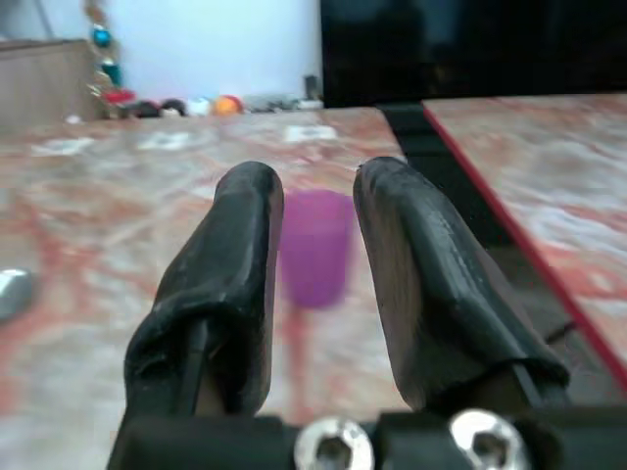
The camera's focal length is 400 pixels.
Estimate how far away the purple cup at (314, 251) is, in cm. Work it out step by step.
True size ≈ 9.2 cm
Opposite edges: (308, 306), (321, 190)
Size in pixels = √((321 − 308)² + (306 − 190)²) = 117 px
Depth = focal length × true size ÷ size in pixels = 400 × 9.2 ÷ 117 = 31.5 cm
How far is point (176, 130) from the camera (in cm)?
84.5
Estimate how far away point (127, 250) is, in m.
0.413
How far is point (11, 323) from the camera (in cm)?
32.3
